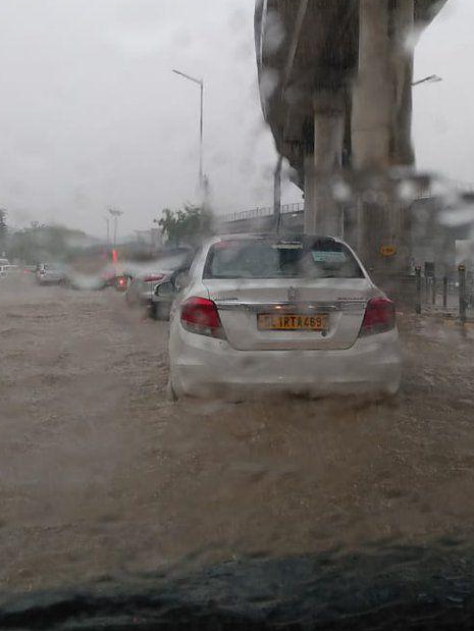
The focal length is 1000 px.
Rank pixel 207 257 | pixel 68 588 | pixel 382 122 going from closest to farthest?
1. pixel 68 588
2. pixel 207 257
3. pixel 382 122

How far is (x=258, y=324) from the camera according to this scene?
20.6 ft

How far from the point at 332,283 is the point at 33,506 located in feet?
8.76

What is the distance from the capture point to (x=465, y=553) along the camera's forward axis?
3007mm

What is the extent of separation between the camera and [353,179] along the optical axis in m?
22.9

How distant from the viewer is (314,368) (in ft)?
20.6

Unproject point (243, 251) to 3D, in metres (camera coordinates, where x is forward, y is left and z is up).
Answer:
(6.86, -0.04, 0.45)

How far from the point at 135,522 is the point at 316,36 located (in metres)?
20.9

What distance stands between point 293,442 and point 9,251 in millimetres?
9544

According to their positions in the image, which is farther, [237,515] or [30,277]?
[30,277]

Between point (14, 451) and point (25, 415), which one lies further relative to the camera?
point (25, 415)

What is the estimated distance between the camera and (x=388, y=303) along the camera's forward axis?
6686 millimetres

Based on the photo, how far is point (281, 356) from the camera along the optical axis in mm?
6243

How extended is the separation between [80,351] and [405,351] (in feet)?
12.7

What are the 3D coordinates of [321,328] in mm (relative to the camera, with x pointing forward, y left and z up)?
(6327, -535, -79)

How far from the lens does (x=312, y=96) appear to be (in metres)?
30.0

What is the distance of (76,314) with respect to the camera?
15075 millimetres

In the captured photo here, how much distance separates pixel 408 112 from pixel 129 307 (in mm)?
8771

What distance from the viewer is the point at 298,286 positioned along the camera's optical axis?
251 inches

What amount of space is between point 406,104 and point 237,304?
48.4ft

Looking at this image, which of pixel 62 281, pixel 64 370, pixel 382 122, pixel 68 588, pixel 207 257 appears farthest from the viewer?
pixel 382 122

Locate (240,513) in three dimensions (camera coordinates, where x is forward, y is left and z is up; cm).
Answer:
(441, -1, -85)

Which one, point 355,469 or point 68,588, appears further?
point 355,469
